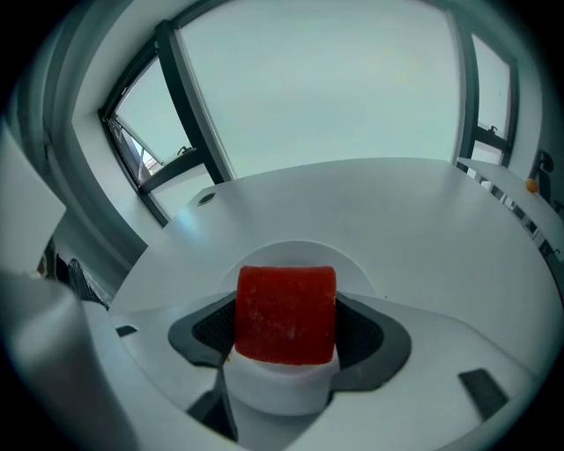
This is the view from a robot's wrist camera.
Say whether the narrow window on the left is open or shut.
Open

For this image, determine the depth of the spot at (319, 155). Use a full sentence.
The spot at (319, 155) has a depth from the camera of 63.8 cm.

How far does the spot at (168, 247) lie from the point of view of this shot? Use a full sentence.
The spot at (168, 247) is at a depth of 22.3 cm.

Relative to the camera, is the round white plate at pixel (300, 250) farther off than the white table at pixel (397, 203)?
No

What's the as-the-crow-flies distance from the spot at (376, 282) to the round white plate at pixel (300, 250)? Use a full sentence.
The distance from the spot at (376, 282) to the round white plate at pixel (300, 250) is 8.1 cm.

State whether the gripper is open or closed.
Closed on an object

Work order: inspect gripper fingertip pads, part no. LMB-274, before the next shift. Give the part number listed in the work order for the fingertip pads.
The part number is LMB-274.

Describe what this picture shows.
A wide-angle view from a gripper shows a red block held between its dark fingertips above a round white object on a white table, with windows behind.

